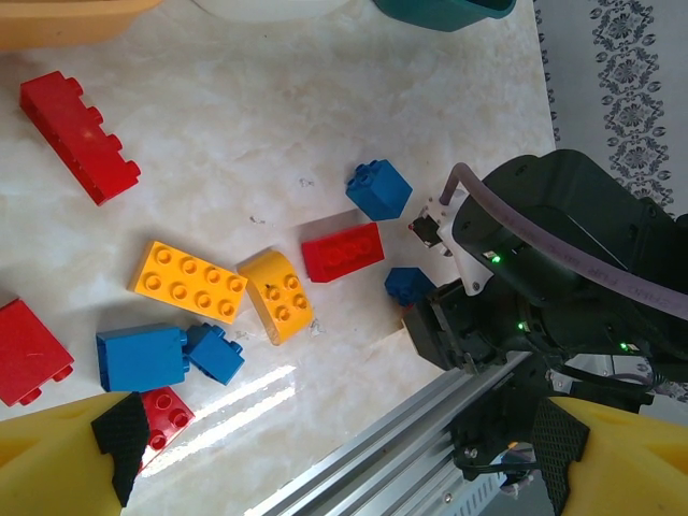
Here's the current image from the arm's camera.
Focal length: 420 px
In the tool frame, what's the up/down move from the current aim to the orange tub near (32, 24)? Up: 0.085 m
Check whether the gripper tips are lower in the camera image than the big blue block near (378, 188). Yes
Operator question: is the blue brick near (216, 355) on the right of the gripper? No
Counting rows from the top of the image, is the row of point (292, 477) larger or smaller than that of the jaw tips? Larger
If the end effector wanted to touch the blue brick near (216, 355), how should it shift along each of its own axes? Left: 0.073 m, down: 0.089 m, forward: 0.132 m
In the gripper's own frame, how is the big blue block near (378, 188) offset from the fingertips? Right: 0.031 m, down: 0.024 m, forward: 0.259 m
